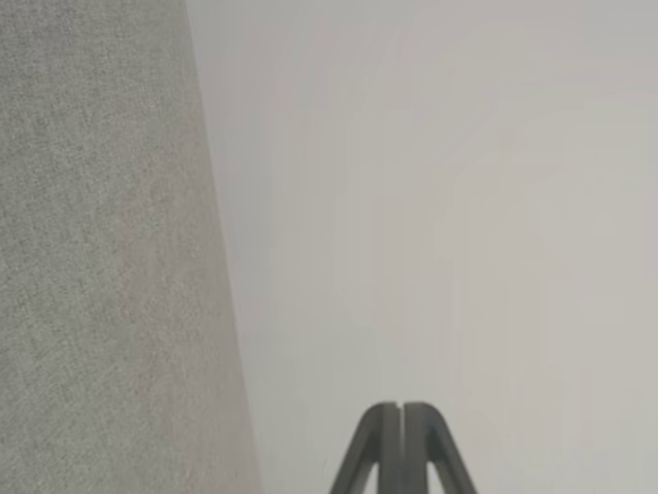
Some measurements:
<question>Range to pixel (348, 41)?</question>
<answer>59.9 centimeters.</answer>
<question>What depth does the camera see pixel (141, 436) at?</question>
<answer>29.2 centimeters.</answer>
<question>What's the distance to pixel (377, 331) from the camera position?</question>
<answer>68.7 centimeters.</answer>
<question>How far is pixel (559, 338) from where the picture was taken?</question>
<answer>65.2 centimeters.</answer>
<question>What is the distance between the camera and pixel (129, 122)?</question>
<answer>30.8 centimeters.</answer>
